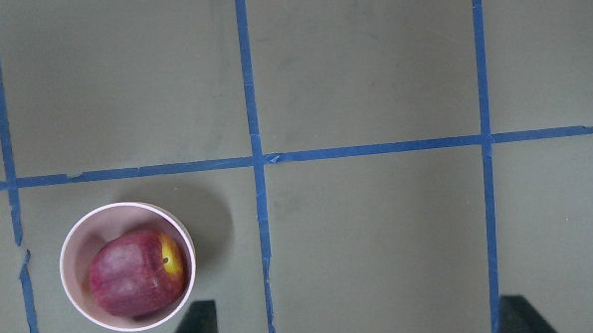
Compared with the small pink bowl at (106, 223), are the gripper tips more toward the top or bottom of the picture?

Bottom.

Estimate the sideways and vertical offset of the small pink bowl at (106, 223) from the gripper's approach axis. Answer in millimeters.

Left 222 mm, down 50 mm.

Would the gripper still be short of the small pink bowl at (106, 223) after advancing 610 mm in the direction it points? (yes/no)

No.

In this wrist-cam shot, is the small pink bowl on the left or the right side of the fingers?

Left.

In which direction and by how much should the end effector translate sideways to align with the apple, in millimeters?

Left 173 mm.

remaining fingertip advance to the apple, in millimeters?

233 mm.

